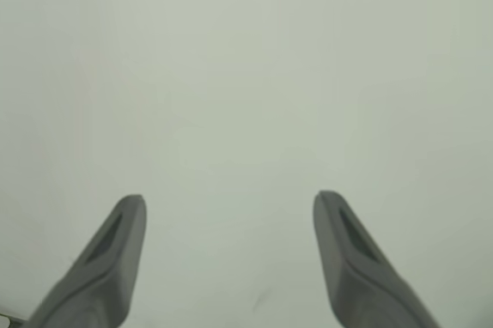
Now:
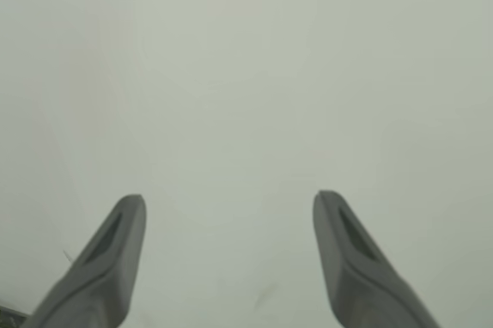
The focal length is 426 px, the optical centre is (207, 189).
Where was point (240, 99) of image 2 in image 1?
[237, 124]
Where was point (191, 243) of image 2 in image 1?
[194, 252]
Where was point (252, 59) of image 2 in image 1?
[247, 90]
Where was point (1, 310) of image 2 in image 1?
[11, 320]
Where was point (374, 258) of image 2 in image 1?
on the gripper
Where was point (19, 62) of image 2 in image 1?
[34, 90]
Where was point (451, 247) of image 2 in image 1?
[425, 252]
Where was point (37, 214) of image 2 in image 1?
[48, 228]
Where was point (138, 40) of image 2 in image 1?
[145, 73]
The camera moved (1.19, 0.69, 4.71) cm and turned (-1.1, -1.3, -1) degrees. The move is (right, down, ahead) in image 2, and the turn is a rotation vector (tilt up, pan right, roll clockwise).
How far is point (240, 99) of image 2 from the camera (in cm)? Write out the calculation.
Match in image 1: (237, 124)
Lens distortion: small
With the camera's turn undone = (237, 124) rotated by (1.1, 1.3, 1) degrees = (248, 116)
Parallax in y = 116 - 99 = 17 px
Pixels from centre = 116 - 189 = -73 px
Depth = (focal length * move down - pixels from centre * move ahead) / parallax = (426 * 0.69 - (-73) * 4.71) / 17 = (293.94 - (-343.83)) / 17 = 637.77 / 17 = 37.5 cm
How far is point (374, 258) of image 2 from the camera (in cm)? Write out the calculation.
Match in image 1: it moves with the camera, so can't triangulate
Depth by eye ~ 9.0 cm
